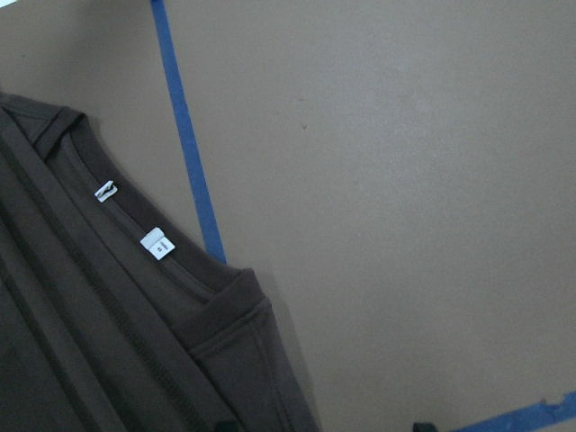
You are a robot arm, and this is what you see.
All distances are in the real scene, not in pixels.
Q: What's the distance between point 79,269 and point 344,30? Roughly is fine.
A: I'd say 23 cm.
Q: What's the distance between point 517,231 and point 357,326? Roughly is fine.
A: I'd say 10 cm.
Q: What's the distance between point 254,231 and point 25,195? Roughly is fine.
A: I'd say 16 cm.
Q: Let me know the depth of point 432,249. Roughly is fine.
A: Roughly 22 cm from the viewpoint.
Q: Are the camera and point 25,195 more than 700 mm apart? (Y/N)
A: N
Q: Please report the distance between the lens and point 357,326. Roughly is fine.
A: Estimated at 21 cm.
